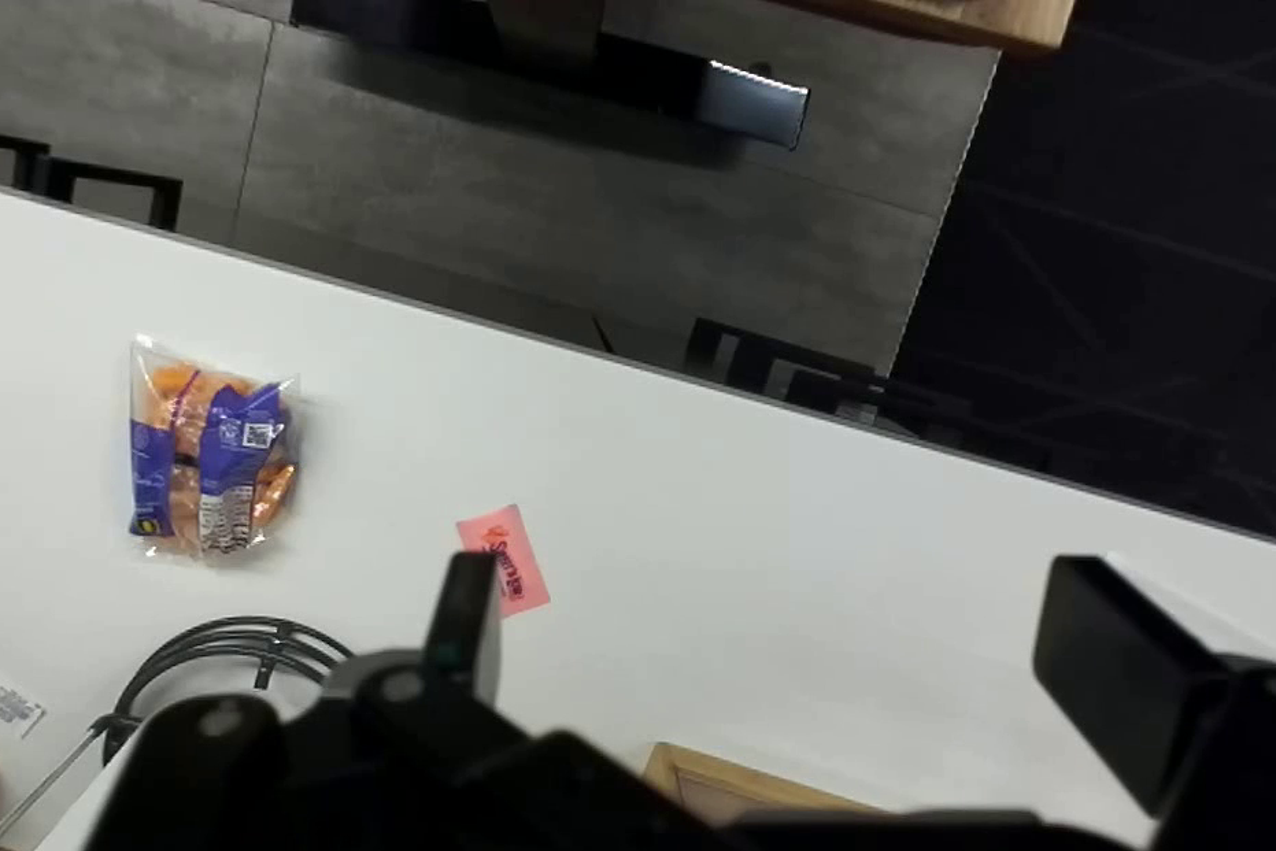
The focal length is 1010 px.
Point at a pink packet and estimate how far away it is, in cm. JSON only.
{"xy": [494, 532], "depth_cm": 57.4}
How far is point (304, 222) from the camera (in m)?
1.369
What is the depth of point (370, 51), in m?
1.316
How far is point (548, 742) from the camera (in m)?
0.099
